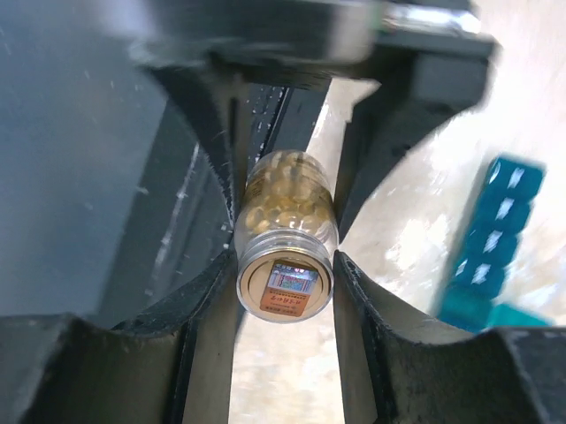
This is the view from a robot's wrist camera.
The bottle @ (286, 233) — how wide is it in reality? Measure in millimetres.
Something like 48 millimetres.
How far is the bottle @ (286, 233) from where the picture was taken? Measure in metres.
Depth: 0.141 metres.
